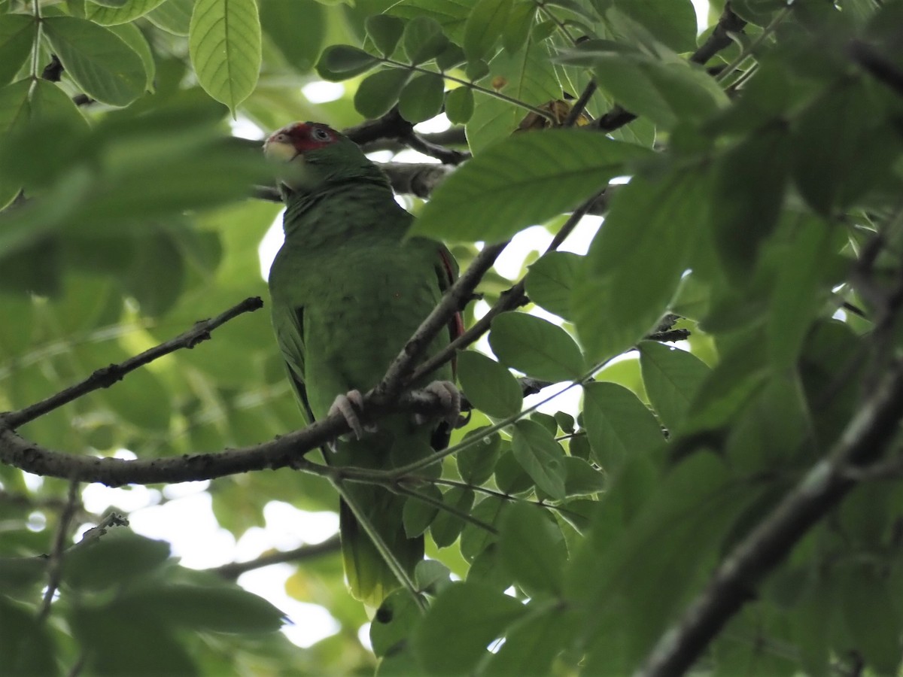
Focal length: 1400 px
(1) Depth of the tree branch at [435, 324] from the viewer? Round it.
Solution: 0.86 meters
